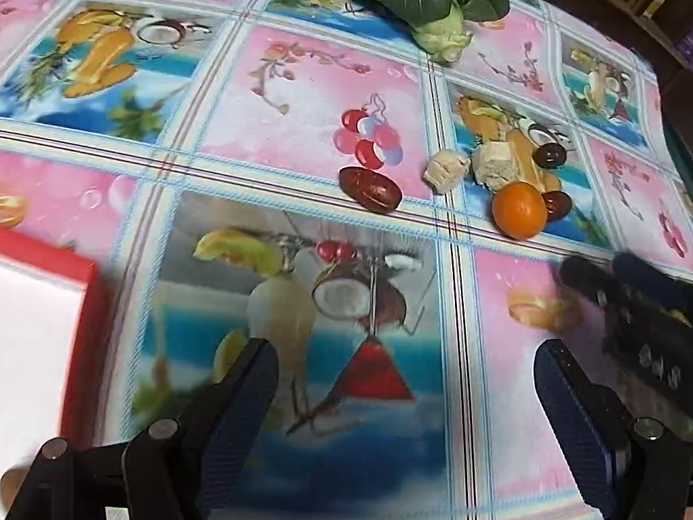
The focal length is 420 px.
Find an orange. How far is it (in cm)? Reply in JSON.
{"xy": [518, 207], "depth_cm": 20.3}
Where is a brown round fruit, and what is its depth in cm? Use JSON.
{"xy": [559, 204], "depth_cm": 23.3}
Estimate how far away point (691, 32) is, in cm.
98.9
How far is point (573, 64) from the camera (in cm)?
38.1
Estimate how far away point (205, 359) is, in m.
0.129
